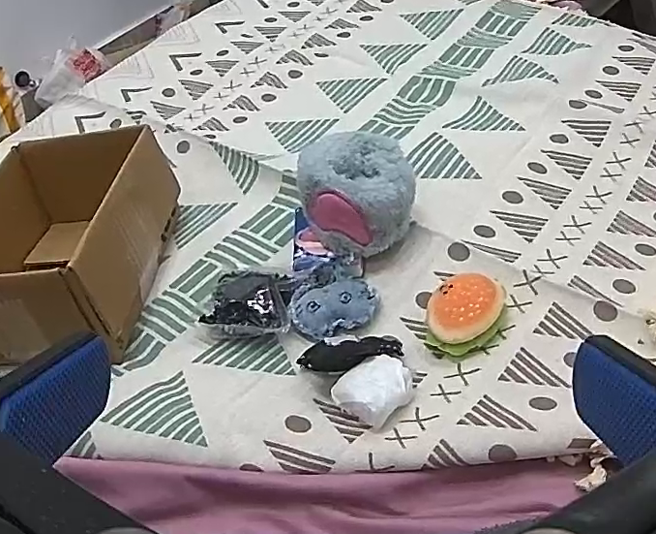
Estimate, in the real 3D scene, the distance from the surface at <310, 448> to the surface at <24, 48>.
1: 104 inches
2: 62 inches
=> 2
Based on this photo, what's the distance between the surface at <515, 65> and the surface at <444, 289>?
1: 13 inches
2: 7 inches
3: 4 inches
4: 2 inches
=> 1
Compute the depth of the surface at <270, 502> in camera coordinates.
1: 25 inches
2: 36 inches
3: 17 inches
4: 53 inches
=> 3
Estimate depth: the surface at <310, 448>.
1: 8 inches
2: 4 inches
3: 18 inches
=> 3
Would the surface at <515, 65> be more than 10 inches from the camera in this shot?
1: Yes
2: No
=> 1
